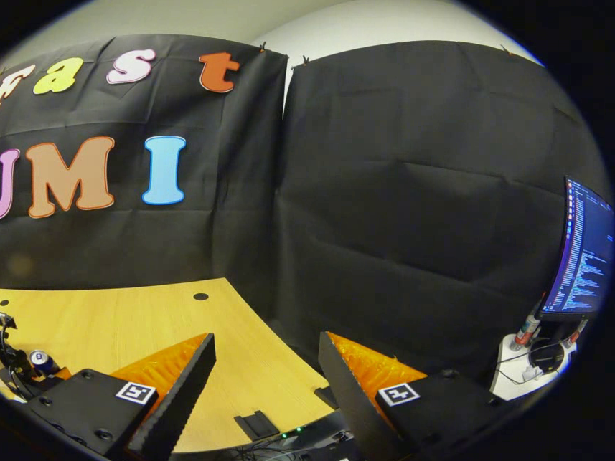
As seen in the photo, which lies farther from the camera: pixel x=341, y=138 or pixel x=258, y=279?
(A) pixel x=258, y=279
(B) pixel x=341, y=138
A

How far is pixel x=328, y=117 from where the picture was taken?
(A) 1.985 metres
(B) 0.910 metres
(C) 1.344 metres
B

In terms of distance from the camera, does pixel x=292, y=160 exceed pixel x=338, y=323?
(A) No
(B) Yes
B

